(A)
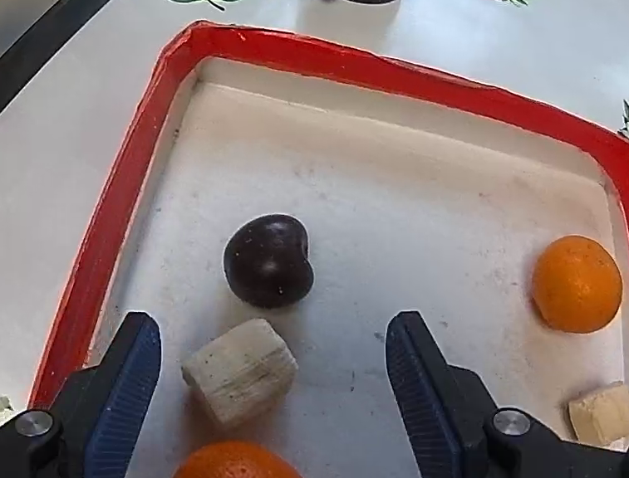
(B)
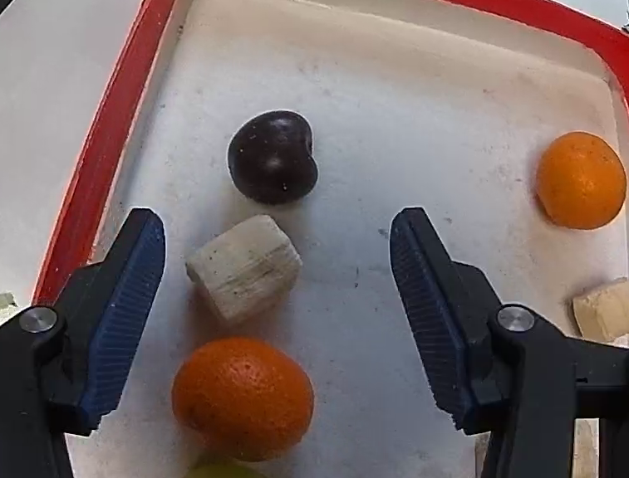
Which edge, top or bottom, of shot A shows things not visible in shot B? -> Top
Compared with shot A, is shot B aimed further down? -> Yes
